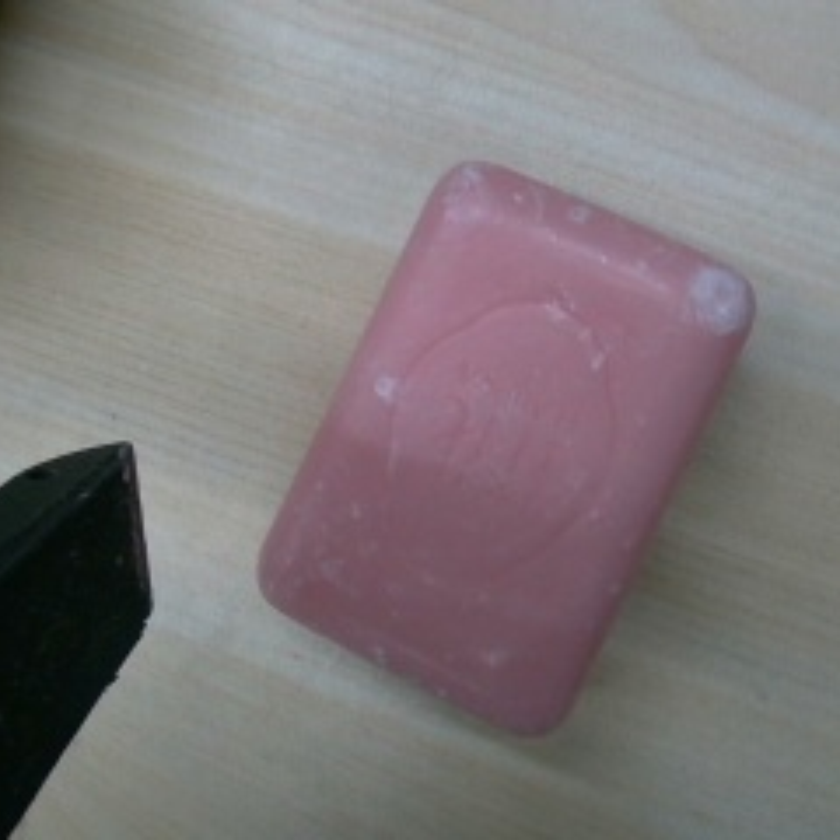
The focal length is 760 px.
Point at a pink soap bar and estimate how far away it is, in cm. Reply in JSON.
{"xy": [547, 351], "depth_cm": 11.0}
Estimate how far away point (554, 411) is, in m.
0.11
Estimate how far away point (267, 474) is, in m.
0.14
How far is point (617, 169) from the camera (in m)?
0.14
